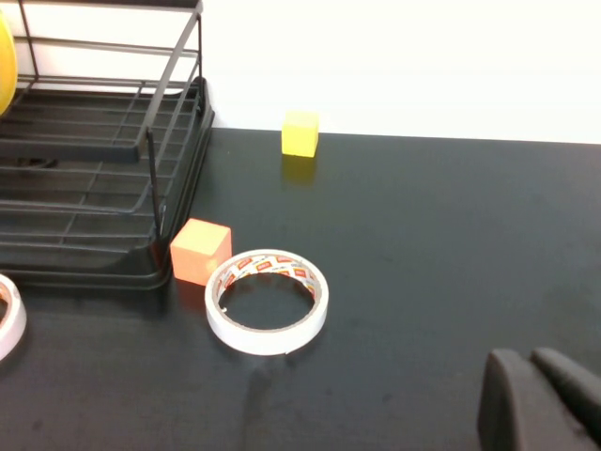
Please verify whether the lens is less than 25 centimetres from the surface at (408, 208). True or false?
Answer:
false
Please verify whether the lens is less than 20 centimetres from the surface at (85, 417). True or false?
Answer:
false
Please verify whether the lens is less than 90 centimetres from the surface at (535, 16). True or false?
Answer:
true
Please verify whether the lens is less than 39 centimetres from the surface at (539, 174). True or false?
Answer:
false
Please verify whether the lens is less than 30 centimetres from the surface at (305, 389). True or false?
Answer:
false
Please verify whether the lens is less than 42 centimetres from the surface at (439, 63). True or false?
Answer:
false
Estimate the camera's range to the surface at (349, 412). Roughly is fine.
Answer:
38 centimetres
